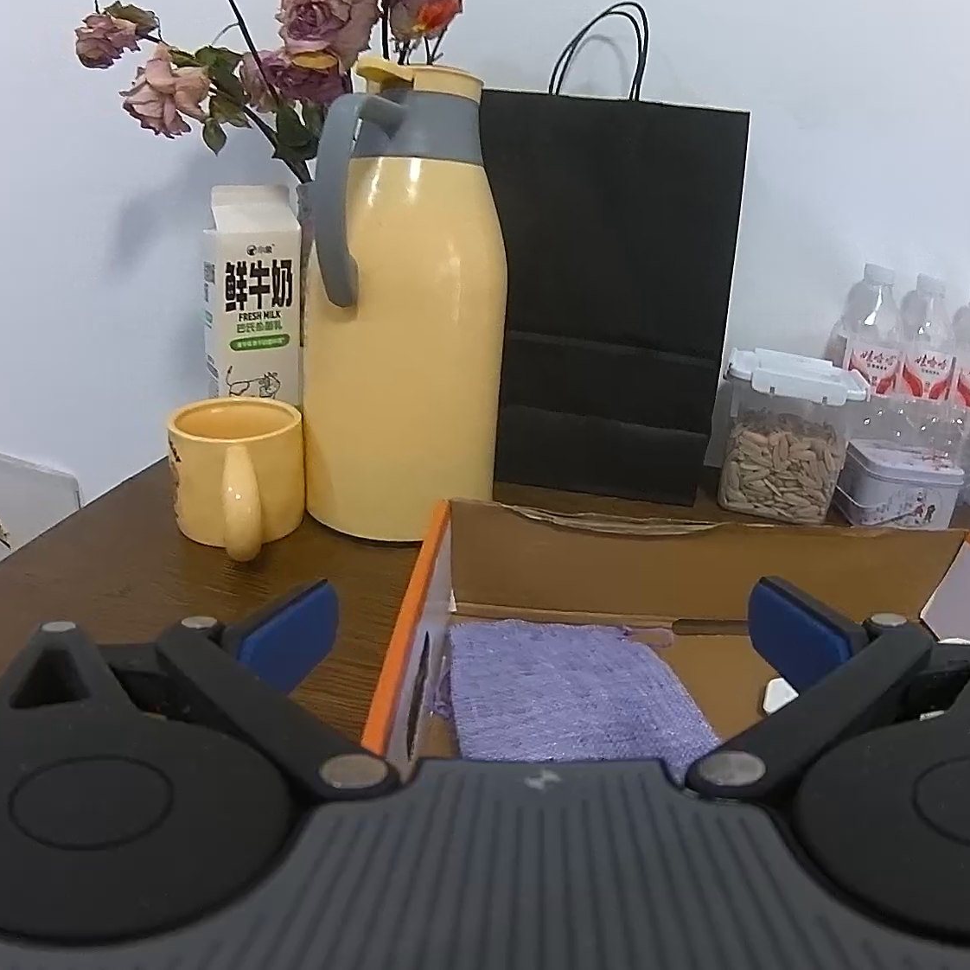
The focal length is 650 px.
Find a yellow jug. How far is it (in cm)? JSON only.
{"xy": [398, 214], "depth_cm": 37.1}
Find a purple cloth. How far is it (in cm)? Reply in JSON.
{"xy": [532, 691], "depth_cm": 26.1}
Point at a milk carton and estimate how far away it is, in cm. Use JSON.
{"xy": [253, 238], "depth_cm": 46.2}
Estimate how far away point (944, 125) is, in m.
0.525
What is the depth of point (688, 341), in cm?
50.7
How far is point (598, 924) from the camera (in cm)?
3.9
